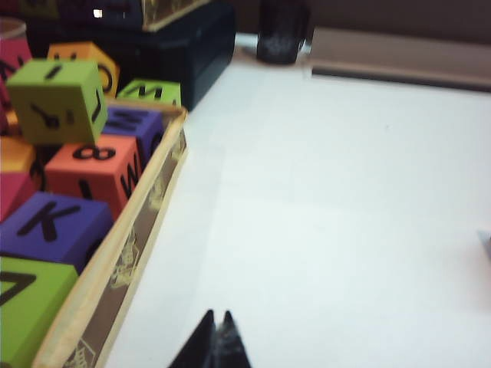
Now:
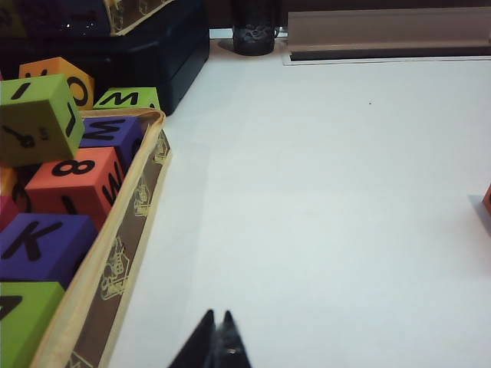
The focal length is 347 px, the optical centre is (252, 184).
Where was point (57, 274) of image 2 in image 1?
[71, 258]
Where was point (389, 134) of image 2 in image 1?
[403, 159]
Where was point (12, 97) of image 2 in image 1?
[44, 77]
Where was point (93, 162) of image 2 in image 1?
[114, 151]
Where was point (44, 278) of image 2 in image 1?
[59, 260]
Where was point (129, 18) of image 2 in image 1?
[161, 13]
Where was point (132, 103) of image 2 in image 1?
[156, 96]
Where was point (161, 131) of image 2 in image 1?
[181, 128]
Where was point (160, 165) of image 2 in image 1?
[176, 160]
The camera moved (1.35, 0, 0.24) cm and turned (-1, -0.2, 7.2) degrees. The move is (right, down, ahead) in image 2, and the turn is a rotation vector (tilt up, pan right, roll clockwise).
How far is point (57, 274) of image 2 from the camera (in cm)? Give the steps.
Match in image 1: (71, 258)
Lens distortion: small
Corrected for the turn = (71, 258) rotated by (1, 0.2, -7.2) degrees = (84, 273)
Disparity in x = 84 - 57 = 27 px
Pixels from centre = 84 - 252 = -168 px
Depth = (focal length * move right - pixels from centre * move ahead) / disparity = (347 * 1.35 - (-168) * 0.24) / 27 = (468.45 - (-40.32)) / 27 = 508.77 / 27 = 18.8 cm
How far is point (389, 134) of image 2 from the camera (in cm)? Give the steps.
Match in image 1: (403, 159)
Lens distortion: small
Corrected for the turn = (403, 159) rotated by (1, 0.2, -7.2) degrees = (400, 134)
Disparity in x = 400 - 389 = 11 px
Pixels from centre = 400 - 252 = 148 px
Depth = (focal length * move right - pixels from centre * move ahead) / disparity = (347 * 1.35 - 148 * 0.24) / 11 = (468.45 - 35.52) / 11 = 432.93 / 11 = 39.4 cm
